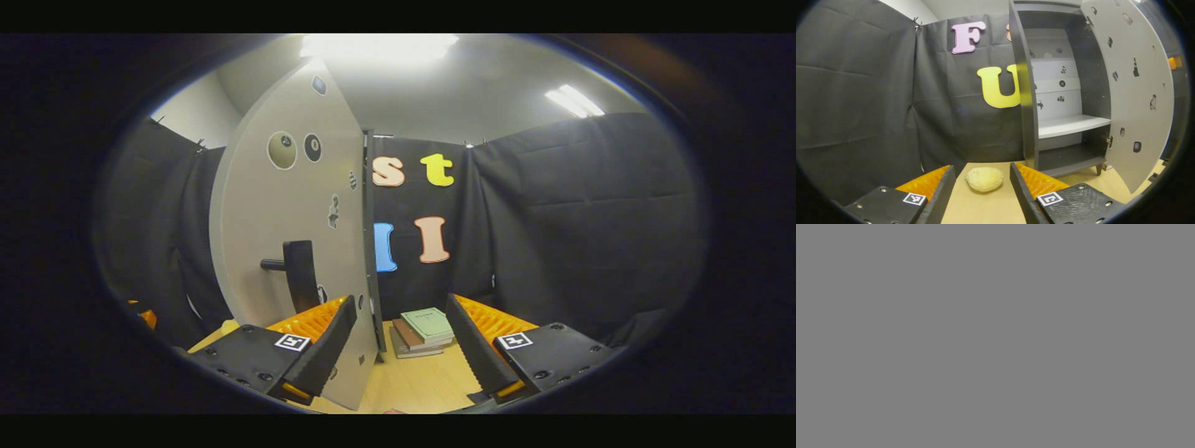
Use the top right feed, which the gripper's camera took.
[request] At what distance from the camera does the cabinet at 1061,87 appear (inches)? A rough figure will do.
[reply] 29
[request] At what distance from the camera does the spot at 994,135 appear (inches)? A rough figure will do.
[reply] 36
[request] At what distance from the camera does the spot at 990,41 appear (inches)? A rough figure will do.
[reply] 36
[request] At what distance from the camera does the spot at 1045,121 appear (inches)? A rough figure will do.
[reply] 28
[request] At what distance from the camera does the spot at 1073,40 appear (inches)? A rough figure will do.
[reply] 25
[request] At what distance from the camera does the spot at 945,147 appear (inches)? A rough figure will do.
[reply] 37
